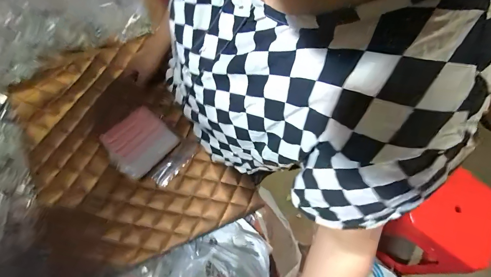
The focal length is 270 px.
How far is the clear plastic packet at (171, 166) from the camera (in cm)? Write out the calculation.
Endpoints: (155, 183), (196, 141)
Physical size ≈ 13.0 cm
Apparent size = √((196 − 155)² + (183 − 141)²) = 59 px
Distance = focal length × physical size / apparent size = 270 × 13.0 / 59 = 59.5 cm
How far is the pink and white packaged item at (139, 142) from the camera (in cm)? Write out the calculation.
Endpoints: (113, 164), (163, 120)
Physical size ≈ 14.8 cm
Apparent size = √((163 − 113)² + (164 − 120)²) = 67 px
Distance = focal length × physical size / apparent size = 270 × 14.8 / 67 = 59.6 cm
